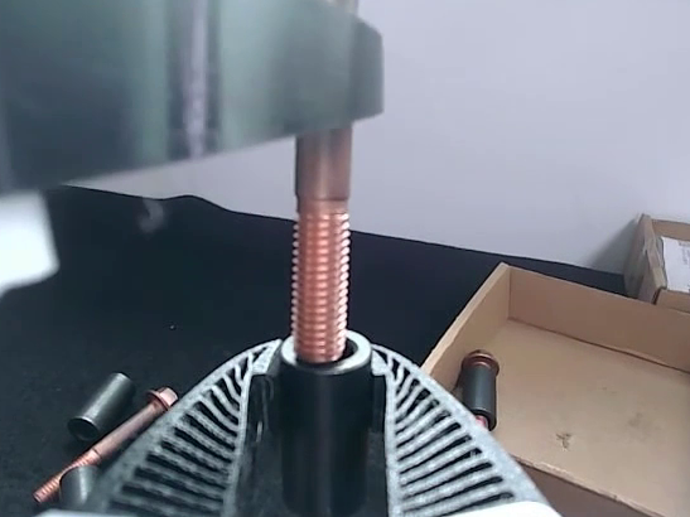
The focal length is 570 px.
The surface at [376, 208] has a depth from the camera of 516 mm.
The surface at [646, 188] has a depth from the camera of 430 mm.
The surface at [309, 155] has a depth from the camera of 103 mm.
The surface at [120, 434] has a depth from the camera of 291 mm.
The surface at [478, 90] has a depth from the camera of 443 mm.
